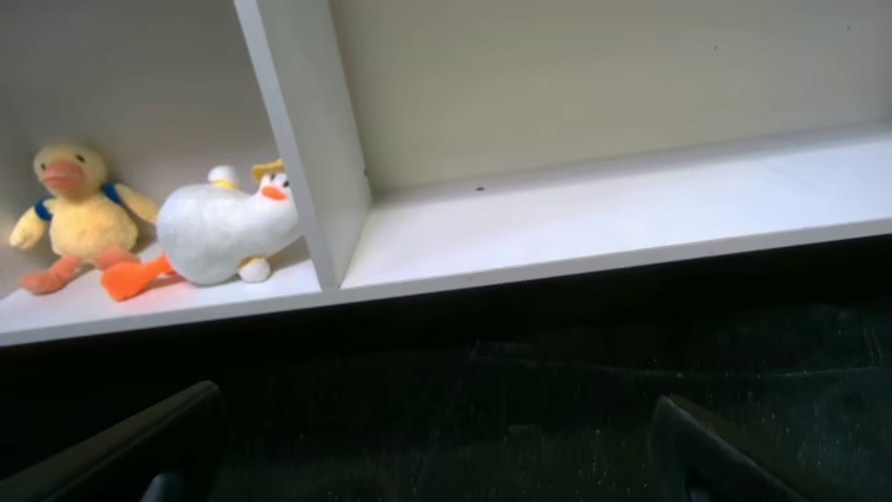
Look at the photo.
Operator: Seen from the wrist camera, should the robot steer its gripper left or right to retreat from the white plush duck seen at (x=225, y=227)?
Robot: right
Operator: If a robot sorting these two by position mixed up its rule and ordered them left-to-right instead of right-to-left, which comes first, the white plush duck seen at (x=225, y=227) or the yellow plush duck seen at (x=85, y=216)?
Robot: the yellow plush duck
